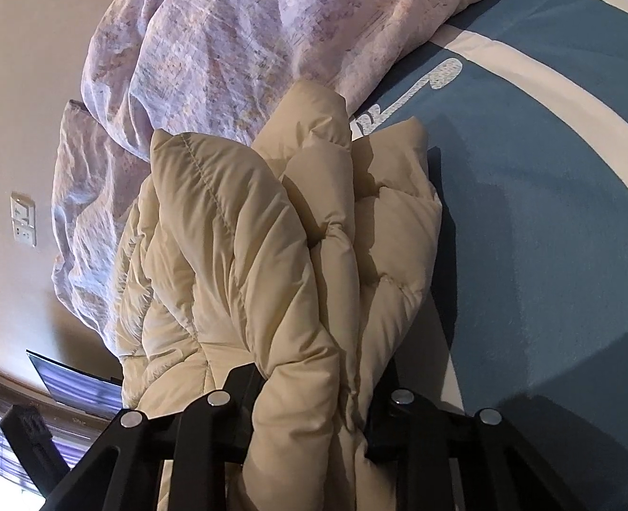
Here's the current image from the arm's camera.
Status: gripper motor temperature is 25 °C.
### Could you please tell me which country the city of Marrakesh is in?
Morocco

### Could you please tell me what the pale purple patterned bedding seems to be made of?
It seems to be made of soft woven fabric.

### Calculate the distance from point (476, 342) to the jacket seen at (274, 264).
Roughly 8.5 centimeters

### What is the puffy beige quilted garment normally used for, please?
Keeping the wearer warm

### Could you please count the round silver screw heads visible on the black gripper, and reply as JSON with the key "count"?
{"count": 4}

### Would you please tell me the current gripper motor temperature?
The gripper motor temperature is 25 °C.

